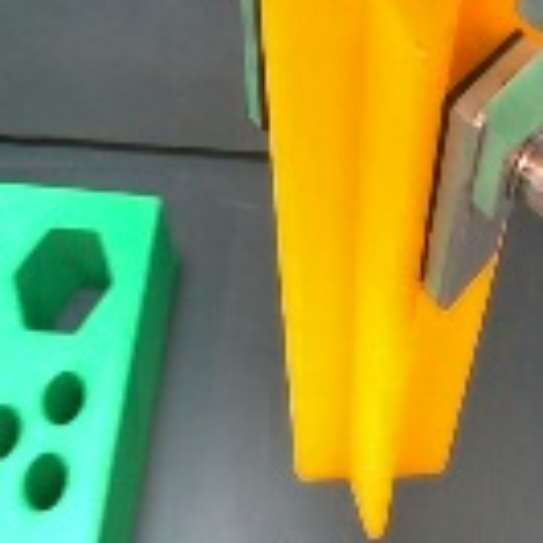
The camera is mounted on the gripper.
**How much distance separates the camera from the point at [153, 536] in mm? A rough figure will do.**
approx. 340 millimetres

**Checking: how far is the point at [524, 173] from the point at [234, 18] in mm? A rough figure will do.**
approx. 316 millimetres

**Work out whether the point at [524, 173] or the point at [79, 463] is the more distant one.**
the point at [79, 463]

**How far from the camera would you say the point at [185, 34] is in mm? A rough figure will do.**
approx. 414 millimetres

**Depth to the point at [234, 18], please. Use mm. A rough figure will do.**
approx. 407 millimetres

**How far back from the lens is the point at [63, 26] in mm? A rough figure will do.**
approx. 423 millimetres

**Less than 300 millimetres between the lens and the point at [234, 226]? Reply YES or NO.**
NO

